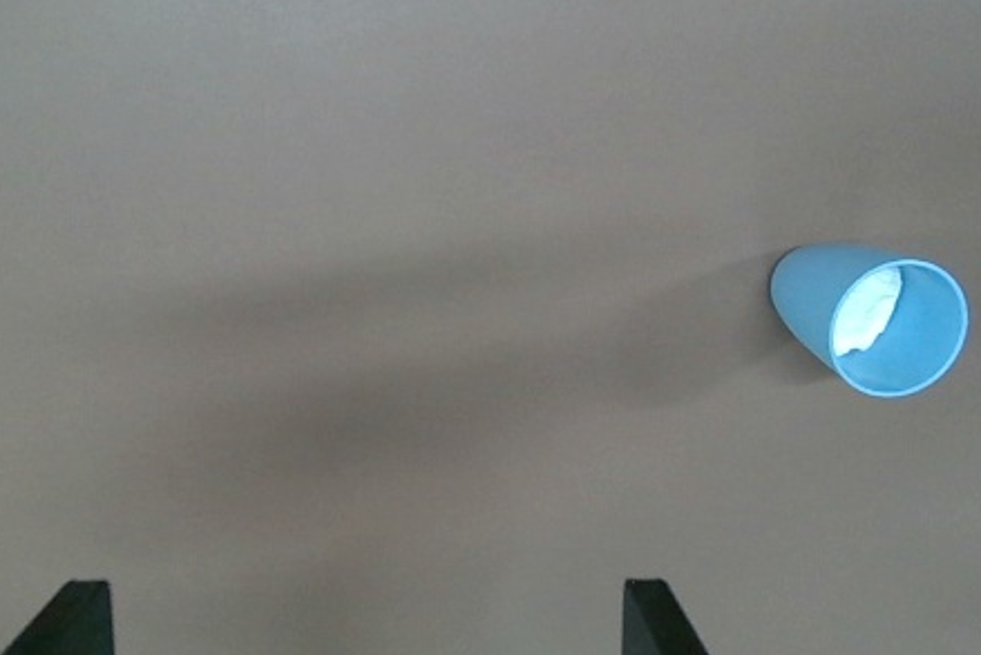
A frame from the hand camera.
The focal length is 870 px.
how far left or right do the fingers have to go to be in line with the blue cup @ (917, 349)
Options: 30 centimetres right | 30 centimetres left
30 centimetres right
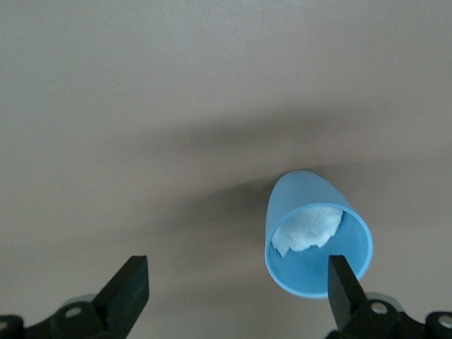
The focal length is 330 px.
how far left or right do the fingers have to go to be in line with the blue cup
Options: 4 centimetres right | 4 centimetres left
4 centimetres right
